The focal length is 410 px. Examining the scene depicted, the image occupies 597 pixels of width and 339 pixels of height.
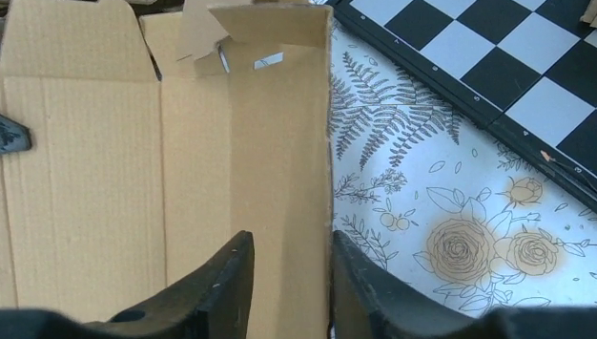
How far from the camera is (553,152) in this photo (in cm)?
24.6

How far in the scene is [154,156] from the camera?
252 millimetres

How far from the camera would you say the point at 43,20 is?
22.3cm

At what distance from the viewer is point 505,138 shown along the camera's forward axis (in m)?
0.255

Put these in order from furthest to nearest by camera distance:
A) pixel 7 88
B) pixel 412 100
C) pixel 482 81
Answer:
pixel 412 100
pixel 482 81
pixel 7 88

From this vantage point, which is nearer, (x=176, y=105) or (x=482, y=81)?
(x=176, y=105)

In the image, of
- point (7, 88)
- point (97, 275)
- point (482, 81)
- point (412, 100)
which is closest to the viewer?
point (7, 88)

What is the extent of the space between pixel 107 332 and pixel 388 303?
5.6 cm

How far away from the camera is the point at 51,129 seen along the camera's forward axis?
238 mm

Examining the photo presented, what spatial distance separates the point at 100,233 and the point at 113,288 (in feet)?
0.119

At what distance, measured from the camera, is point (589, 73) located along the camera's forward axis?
10.22 inches

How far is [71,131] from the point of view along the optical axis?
241mm

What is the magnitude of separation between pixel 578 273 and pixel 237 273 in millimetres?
221

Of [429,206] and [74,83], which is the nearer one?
[74,83]

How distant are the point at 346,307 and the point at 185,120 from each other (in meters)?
0.178

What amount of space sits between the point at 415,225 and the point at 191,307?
213 mm

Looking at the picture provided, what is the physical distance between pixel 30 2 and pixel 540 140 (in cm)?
29.8

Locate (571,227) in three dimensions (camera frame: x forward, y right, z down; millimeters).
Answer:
(247, 164, 35)

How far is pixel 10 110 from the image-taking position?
0.755 feet

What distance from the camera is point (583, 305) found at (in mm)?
229

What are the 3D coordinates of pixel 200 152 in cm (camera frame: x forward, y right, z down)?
(24.3, -5.8, -1.0)

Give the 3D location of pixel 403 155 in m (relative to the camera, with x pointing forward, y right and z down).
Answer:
(0.288, 0.073, -0.010)
